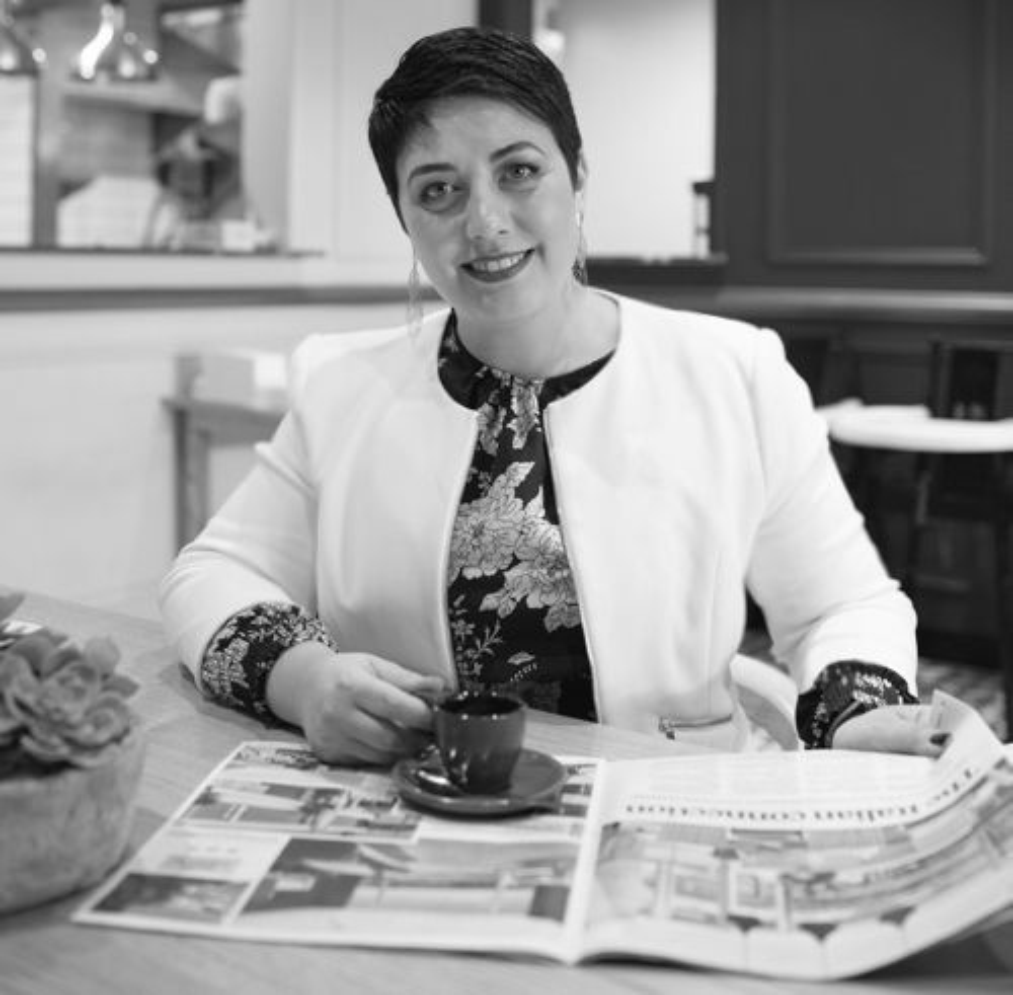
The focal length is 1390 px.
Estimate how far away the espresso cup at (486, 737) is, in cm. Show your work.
Edge pixels: (482, 692), (482, 795)
Actual span ≈ 7.3 cm
Span in the image = 795 - 692 = 103 px
Distance = focal length * actual span / span in the image = 1390 * 7.3 / 103 = 98.5 cm
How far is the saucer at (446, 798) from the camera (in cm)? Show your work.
Edge pixels: (395, 786), (567, 779)
Actual span ≈ 12.3 cm
Span in the image = sqrt((567 - 395)^2 + (786 - 779)^2) = 172 px
Distance = focal length * actual span / span in the image = 1390 * 12.3 / 172 = 99.4 cm
